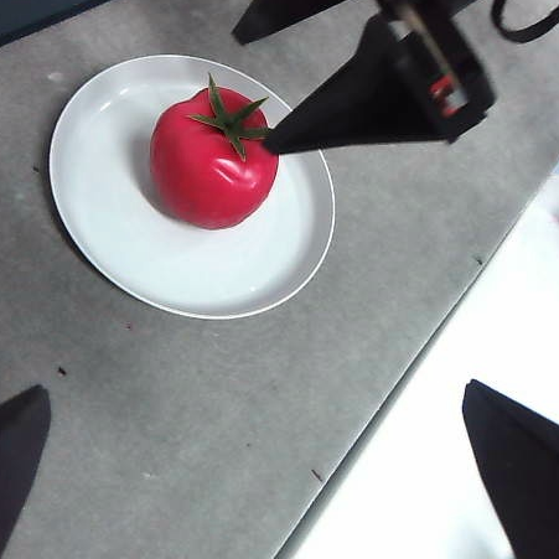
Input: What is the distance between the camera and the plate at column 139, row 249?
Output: about 34.2 cm
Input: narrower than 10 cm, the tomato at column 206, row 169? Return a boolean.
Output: true
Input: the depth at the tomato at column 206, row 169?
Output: about 31.2 cm
